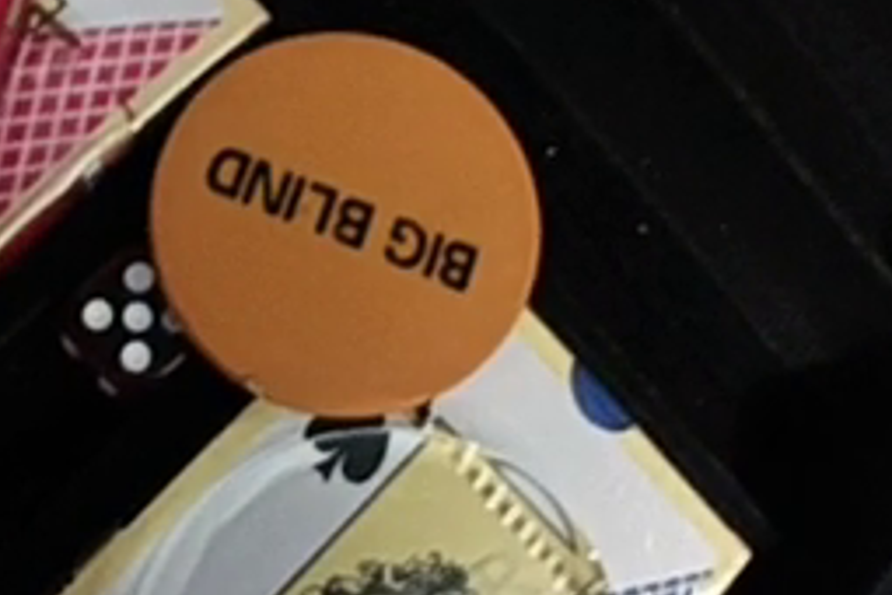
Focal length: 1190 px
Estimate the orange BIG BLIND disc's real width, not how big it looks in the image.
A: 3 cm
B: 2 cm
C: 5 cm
C: 5 cm

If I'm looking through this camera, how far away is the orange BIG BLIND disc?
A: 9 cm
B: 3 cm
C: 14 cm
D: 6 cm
C: 14 cm

